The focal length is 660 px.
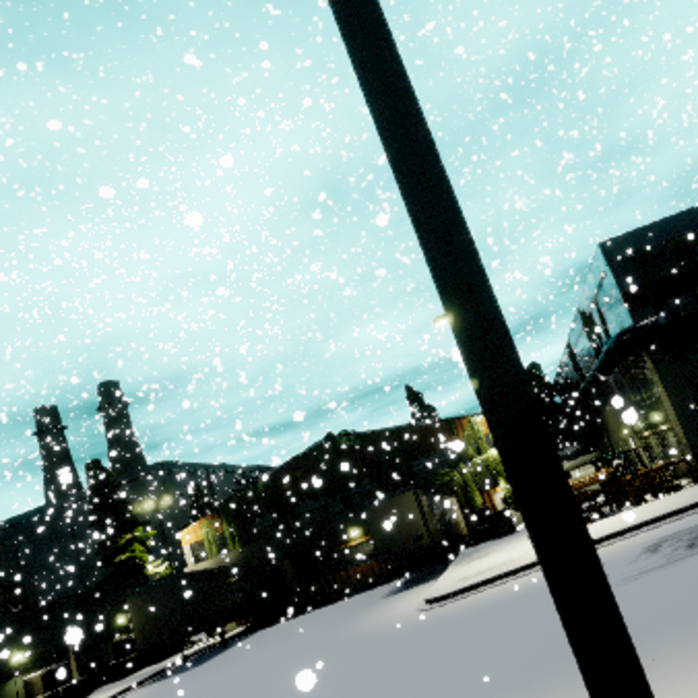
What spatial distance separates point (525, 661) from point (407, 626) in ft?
29.6

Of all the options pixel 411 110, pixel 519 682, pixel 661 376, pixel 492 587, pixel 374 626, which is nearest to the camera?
pixel 411 110

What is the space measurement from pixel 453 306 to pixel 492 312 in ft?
0.44

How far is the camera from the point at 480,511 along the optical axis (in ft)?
122

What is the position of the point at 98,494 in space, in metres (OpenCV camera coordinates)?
(-16.82, 10.14, 49.12)

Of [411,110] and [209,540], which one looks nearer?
[411,110]

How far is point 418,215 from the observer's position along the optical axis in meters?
2.29

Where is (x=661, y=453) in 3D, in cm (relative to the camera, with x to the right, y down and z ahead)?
(1627, 540, 3198)

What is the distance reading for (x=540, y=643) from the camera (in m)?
11.5

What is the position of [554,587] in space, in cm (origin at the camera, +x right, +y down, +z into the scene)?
(64, 73, 195)

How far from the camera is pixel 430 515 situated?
31.4 m

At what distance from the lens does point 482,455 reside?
44.4m

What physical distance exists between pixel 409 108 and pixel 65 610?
3950cm

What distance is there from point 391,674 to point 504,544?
1768cm

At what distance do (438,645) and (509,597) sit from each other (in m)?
3.34

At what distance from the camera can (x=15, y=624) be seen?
110 feet

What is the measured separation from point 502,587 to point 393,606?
7.18 m

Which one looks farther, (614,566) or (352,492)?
(352,492)

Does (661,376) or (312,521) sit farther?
(312,521)

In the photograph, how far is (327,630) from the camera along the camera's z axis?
25862mm

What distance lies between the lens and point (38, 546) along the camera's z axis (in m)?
69.2

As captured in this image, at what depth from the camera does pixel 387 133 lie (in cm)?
238

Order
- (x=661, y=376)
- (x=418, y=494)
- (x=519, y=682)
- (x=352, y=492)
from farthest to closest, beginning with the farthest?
(x=352, y=492) → (x=418, y=494) → (x=661, y=376) → (x=519, y=682)
